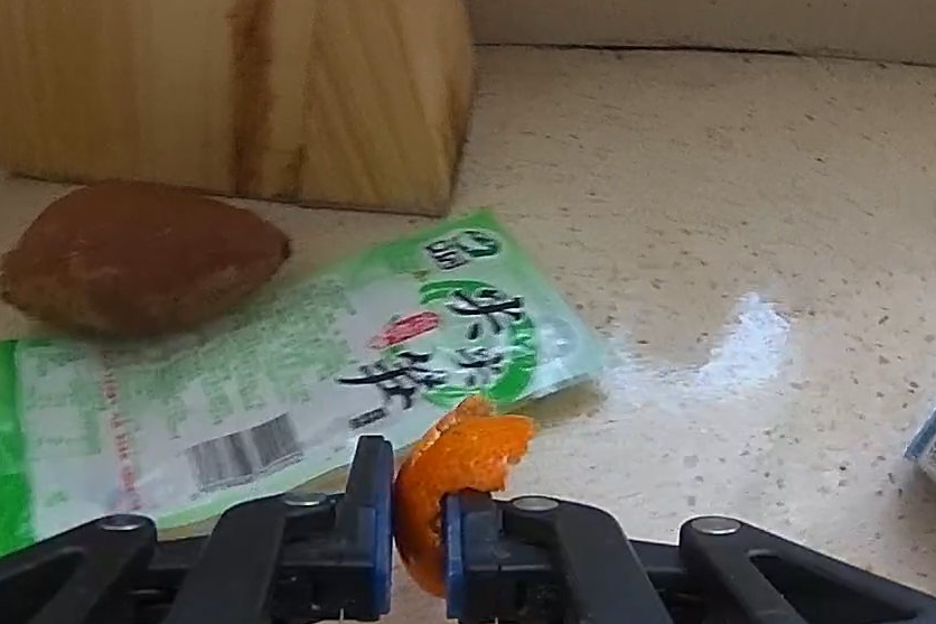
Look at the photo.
3.9 inches of clearance, enough for the brown root vegetable?
A) No B) Yes
Answer: B) Yes
Taking depth into account, what's the distance between the flat green wrapper seen at (242, 397) and the table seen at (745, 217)?
A) 11.4 inches B) 3.2 inches C) 1.7 inches D) 6.1 inches
Answer: D) 6.1 inches
Estimate the real-world distance between the brown root vegetable seen at (141, 257) and the curled orange peel seen at (466, 463).
A) 7.0 inches B) 4.2 inches
Answer: B) 4.2 inches
